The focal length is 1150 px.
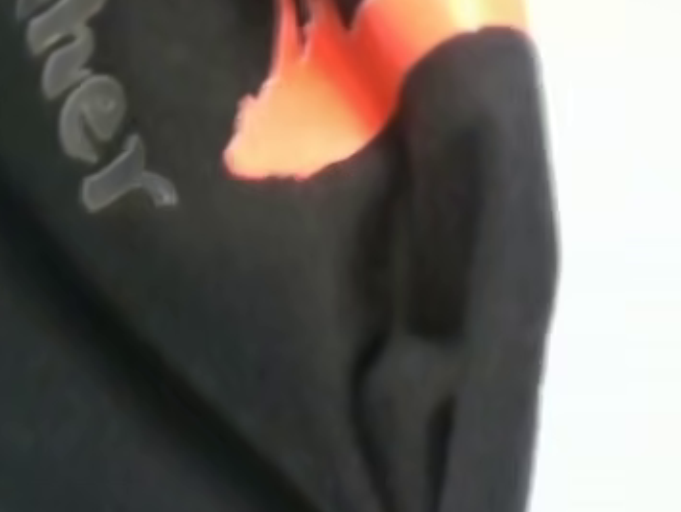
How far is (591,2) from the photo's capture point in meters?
0.404

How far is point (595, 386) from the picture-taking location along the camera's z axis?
49.0 centimetres

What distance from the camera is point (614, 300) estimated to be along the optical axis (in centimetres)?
46.0

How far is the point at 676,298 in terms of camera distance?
452mm

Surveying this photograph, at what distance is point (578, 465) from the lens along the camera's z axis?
1.715 ft

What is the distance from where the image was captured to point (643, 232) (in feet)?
1.450

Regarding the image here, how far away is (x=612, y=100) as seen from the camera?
1.384 feet

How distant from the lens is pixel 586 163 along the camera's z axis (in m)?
0.433

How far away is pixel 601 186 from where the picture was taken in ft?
1.434
